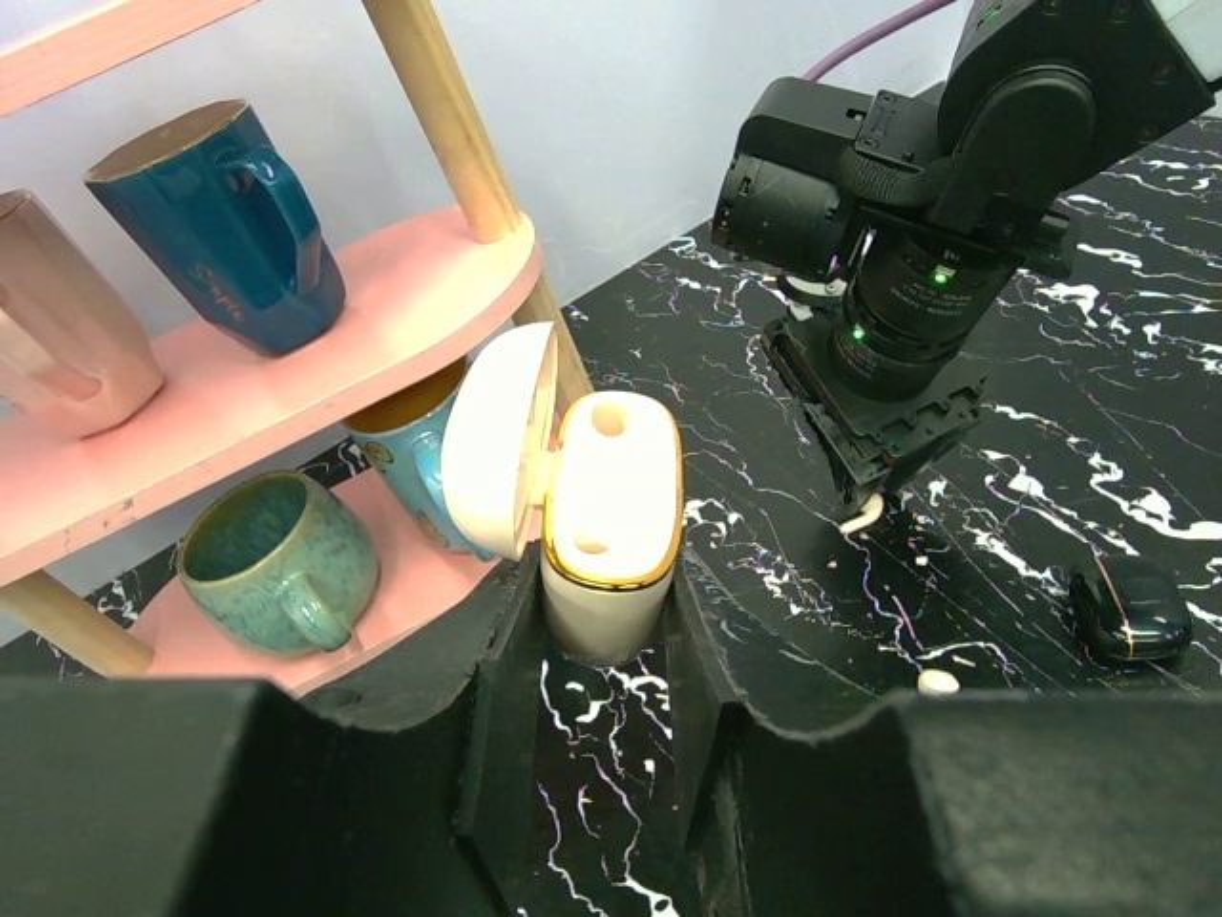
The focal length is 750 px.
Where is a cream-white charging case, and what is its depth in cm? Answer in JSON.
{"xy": [608, 488], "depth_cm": 12.9}
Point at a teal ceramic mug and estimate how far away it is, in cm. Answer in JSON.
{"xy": [277, 562], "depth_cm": 41.8}
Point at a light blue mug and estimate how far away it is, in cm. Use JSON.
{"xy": [396, 430], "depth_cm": 41.5}
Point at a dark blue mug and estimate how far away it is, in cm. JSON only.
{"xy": [201, 190], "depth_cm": 33.1}
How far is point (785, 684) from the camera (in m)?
0.078
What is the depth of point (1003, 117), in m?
0.223
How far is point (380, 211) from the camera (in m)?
0.615
